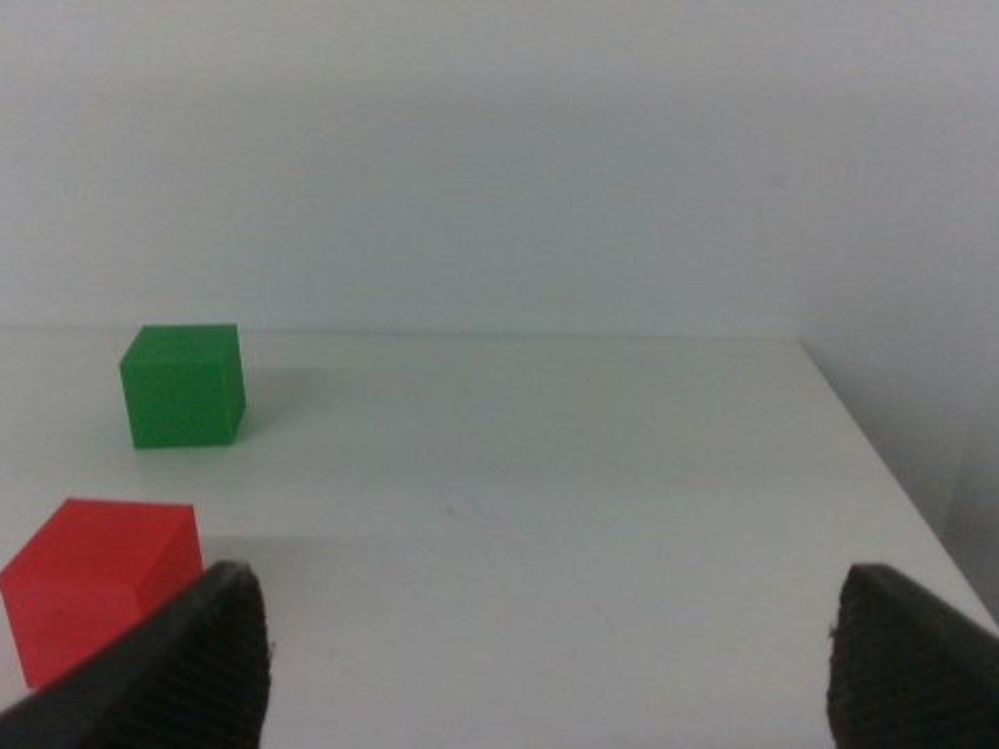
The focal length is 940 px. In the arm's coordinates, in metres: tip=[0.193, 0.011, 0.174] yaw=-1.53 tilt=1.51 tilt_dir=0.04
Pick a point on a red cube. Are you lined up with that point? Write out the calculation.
Red cube: at (100, 589)
Going straight down, the gripper lands: below the image
Offset right in the image ≈ -0.144 m
Offset up in the image ≈ 0.176 m
Image right, in the arm's axes = (cos(yaw), sin(yaw)) = (cos(-1.53), sin(-1.53)) = (0.041, -0.999)
Image up, in the arm's axes = (-sin(yaw), cos(yaw)) = (0.999, 0.041)
Move = offset right · image right + offset up · image up = -0.144 · (0.041, -0.999) + 0.176 · (0.999, 0.041) = (0.170, 0.151) m
Target = tip + move = (0.193, 0.011) + (0.170, 0.151) = (0.363, 0.162) m
Length of the move = √(0.170² + 0.151²) = 0.227 m
Lined up (within 0.02 m)? 0.227 ≥ 0.02, so no
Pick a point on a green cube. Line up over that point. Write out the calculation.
Green cube: at (184, 385)
Going straight down, the gripper lands: below the image
Offset right in the image ≈ -0.172 m
Offset up in the image ≈ 0.354 m
Image right, in the arm's axes = (cos(yaw), sin(yaw)) = (cos(-1.53), sin(-1.53)) = (0.041, -0.999)
Image up, in the arm's axes = (-sin(yaw), cos(yaw)) = (0.999, 0.041)
Move = offset right · image right + offset up · image up = -0.172 · (0.041, -0.999) + 0.354 · (0.999, 0.041) = (0.347, 0.186) m
Target = tip + move = (0.193, 0.011) + (0.347, 0.186) = (0.540, 0.197) m
Length of the move = √(0.347² + 0.186²) = 0.394 m
Lined up to begin with (within 0.02 m)? 0.394 ≥ 0.02, so no
